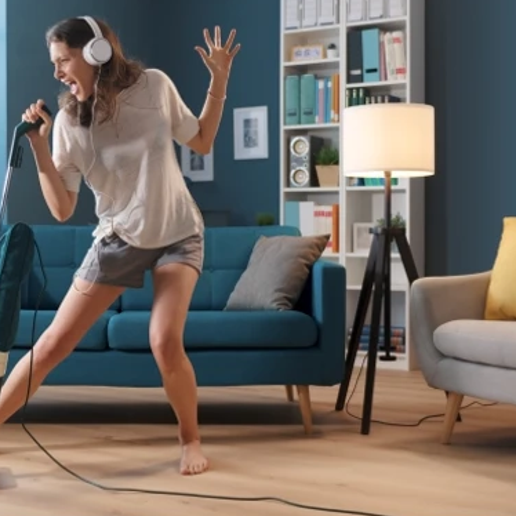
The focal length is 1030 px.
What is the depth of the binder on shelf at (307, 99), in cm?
587.3
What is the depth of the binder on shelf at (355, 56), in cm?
567.6
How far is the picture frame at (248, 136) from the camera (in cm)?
635.2
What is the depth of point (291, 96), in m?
5.902
